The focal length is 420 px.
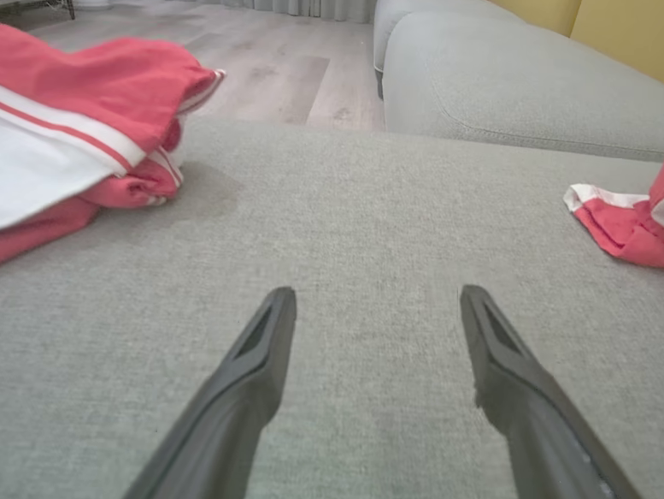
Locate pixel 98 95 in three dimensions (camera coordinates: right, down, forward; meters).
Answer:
(-0.116, -0.077, 0.223)

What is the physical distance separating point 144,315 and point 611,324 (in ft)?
0.644

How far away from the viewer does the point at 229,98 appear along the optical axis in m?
1.570

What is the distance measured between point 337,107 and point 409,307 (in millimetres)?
1502

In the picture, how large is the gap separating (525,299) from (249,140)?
0.753 ft

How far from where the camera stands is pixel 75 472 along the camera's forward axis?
0.410ft

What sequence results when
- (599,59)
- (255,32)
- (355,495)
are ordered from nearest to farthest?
1. (355,495)
2. (599,59)
3. (255,32)

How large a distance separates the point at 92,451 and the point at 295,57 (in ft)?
7.427

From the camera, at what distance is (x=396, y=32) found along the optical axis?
133.1 centimetres

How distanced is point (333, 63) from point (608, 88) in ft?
5.492

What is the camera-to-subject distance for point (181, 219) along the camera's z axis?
22.5cm

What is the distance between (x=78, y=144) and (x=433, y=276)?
0.179 m

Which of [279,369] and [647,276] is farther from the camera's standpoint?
[647,276]

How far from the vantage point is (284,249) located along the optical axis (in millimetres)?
206

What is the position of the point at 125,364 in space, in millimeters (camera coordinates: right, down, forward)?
(-73, 41, 154)

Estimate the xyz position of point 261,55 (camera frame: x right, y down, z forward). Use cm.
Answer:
(-33.9, -95.8, 214.3)

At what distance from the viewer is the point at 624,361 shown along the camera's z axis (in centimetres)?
15.5

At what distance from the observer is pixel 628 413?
0.138 meters

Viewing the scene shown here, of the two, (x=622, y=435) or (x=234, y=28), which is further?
(x=234, y=28)

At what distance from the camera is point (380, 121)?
1487mm

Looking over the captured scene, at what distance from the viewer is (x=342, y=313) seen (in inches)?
6.82

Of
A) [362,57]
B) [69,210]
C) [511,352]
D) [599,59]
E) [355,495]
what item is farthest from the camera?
[362,57]

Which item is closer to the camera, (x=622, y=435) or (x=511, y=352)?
(x=511, y=352)
